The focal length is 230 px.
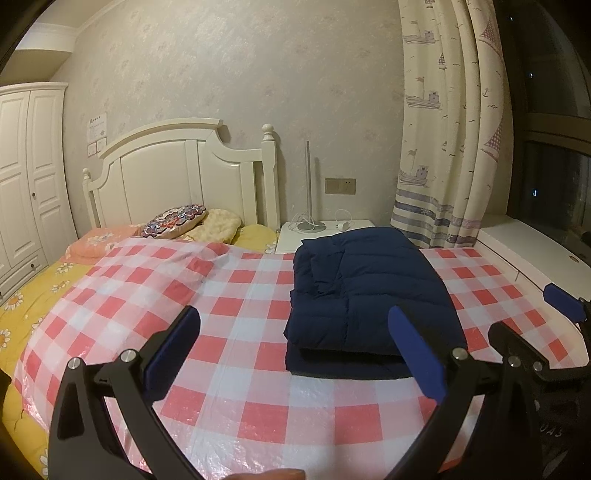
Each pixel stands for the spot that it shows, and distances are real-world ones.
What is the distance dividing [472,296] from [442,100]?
2.678ft

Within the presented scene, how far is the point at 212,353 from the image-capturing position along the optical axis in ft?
1.039

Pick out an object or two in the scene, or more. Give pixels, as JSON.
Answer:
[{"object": "nightstand", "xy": [330, 230]}]

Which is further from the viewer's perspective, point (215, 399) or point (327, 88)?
point (327, 88)

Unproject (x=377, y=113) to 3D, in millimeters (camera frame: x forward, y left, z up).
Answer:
(1070, -460, 715)

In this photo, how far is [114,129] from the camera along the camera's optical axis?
1.104 metres

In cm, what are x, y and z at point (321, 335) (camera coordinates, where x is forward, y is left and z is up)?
(26.3, -3.2, -11.6)

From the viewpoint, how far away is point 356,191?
1.254 meters

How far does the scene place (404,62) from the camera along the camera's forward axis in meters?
0.770

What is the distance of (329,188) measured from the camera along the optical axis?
4.109 ft

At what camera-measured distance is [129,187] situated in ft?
3.996

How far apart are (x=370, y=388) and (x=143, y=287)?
45.5 centimetres

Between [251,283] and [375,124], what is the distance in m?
1.105

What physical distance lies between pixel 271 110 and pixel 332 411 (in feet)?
4.218

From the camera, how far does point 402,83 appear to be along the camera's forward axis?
0.972 meters

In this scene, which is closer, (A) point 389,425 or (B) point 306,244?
(A) point 389,425

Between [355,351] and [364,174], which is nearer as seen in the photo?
[355,351]

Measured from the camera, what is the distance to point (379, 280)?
310 mm
